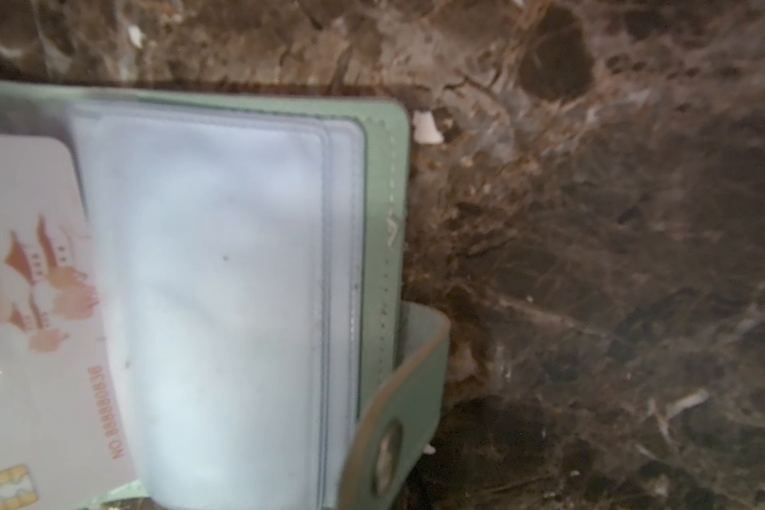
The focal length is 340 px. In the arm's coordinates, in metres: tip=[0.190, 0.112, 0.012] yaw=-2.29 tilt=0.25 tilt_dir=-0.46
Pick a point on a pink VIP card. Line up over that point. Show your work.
Pink VIP card: at (24, 452)
Spot straight below the gripper: (378, 467)
Offset right in the picture ≈ -0.084 m
Offset up in the picture ≈ 0.017 m
Picture right, in the arm's axes = (cos(yaw), sin(yaw)) = (cos(-2.29), sin(-2.29)) = (-0.659, -0.752)
Picture up, in the arm's axes = (-sin(yaw), cos(yaw)) = (0.752, -0.659)
Move = offset right · picture right + offset up · picture up = -0.084 · (-0.659, -0.752) + 0.017 · (0.752, -0.659) = (0.068, 0.052) m
Goal = tip + move = (0.190, 0.112) + (0.068, 0.052) = (0.258, 0.164) m
Distance to move = √(0.068² + 0.052²) = 0.086 m
Lined up before moving (within 0.02 m)? 0.086 ≥ 0.02, so no
